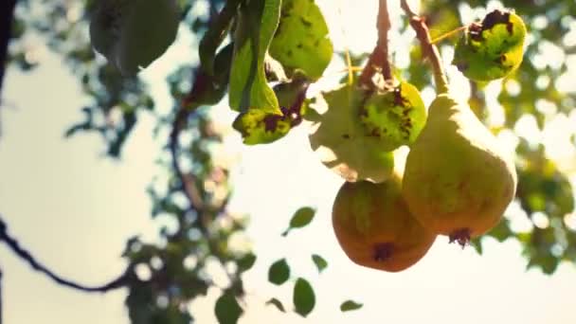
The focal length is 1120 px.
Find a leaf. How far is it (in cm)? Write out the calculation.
Position in the image: (349, 138)
Edge pixels: (324, 93), (372, 181)
Span in pixels = √((372 − 324)² + (181 − 93)²) = 100 px
Physical span ≈ 6.1 cm
Distance from the camera = focal length × physical span / span in pixels = 1120 × 6.1 / 100 = 68.3 cm
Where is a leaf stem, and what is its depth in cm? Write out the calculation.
Position in the image: (448, 34)
Edge pixels: (430, 42), (467, 26)
Span in pixels = √((467 − 430)² + (42 − 26)²) = 40 px
Physical span ≈ 2.5 cm
Distance from the camera = focal length × physical span / span in pixels = 1120 × 2.5 / 40 = 70.0 cm
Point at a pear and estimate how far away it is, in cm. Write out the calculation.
Position in the image: (458, 174)
Edge pixels: (444, 93), (467, 241)
Span in pixels = √((467 − 444)² + (241 − 93)²) = 150 px
Physical span ≈ 8.5 cm
Distance from the camera = focal length × physical span / span in pixels = 1120 × 8.5 / 150 = 63.5 cm
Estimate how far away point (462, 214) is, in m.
0.634
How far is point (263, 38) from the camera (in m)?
0.551
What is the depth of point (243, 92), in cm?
56.6
